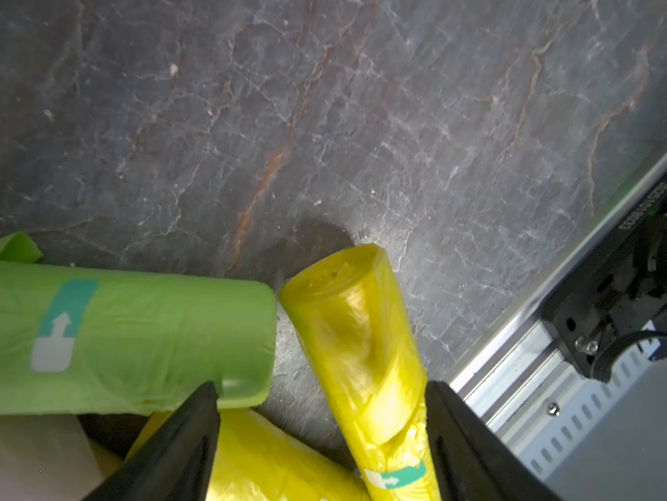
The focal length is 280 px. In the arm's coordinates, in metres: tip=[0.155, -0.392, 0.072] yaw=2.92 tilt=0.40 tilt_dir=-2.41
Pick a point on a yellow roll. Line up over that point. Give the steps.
Yellow roll: pixel (356, 330)
Spot straight below the gripper: (291, 325)
Error right in the picture: about 0.018 m
Error up in the picture: about 0.016 m
Picture right, in the arm's axes = (cos(yaw), sin(yaw)) = (cos(2.92), sin(2.92)) = (-0.976, 0.220)
Picture up, in the arm's axes = (-sin(yaw), cos(yaw)) = (-0.220, -0.976)
Move = error right * picture right + error up * picture up = 0.018 * (-0.976, 0.220) + 0.016 * (-0.220, -0.976) = (-0.021, -0.012) m
Goal = tip + move = (0.155, -0.392) + (-0.021, -0.012) = (0.134, -0.404) m
Distance to move = sqrt((-0.021)^2 + (-0.012)^2) = 0.024 m
Lined up before the move (within 0.02 m)? 0.024 >= 0.02, so no
